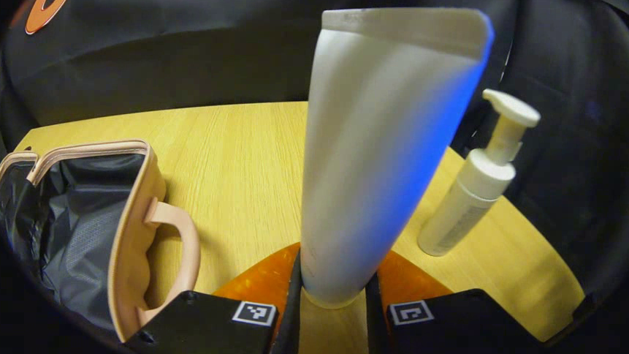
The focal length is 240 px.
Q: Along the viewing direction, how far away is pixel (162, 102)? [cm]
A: About 39 cm.
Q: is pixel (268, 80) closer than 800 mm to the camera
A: yes
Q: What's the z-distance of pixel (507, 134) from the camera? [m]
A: That's 0.11 m.
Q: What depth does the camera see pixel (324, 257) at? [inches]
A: 4 in.
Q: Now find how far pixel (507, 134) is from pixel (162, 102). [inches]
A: ~22 in
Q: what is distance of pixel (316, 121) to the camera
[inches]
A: I'd estimate 3 in.
